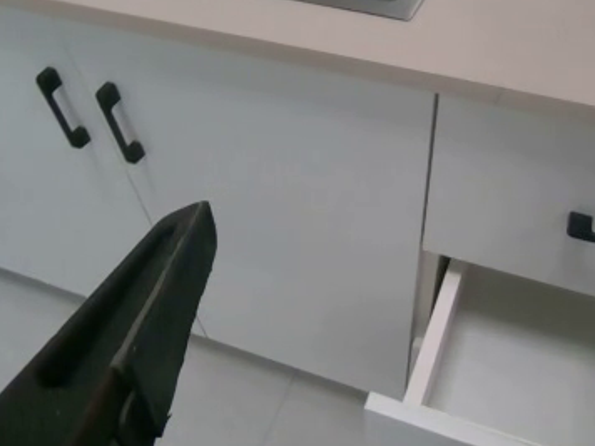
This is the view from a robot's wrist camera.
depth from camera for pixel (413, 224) Around 52.9cm.
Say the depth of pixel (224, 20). Approximately 44.5cm.
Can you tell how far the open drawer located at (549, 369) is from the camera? The depth is 64.5cm.
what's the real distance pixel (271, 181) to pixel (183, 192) approx 13.3cm
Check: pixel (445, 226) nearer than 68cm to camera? yes
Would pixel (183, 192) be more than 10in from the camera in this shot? yes
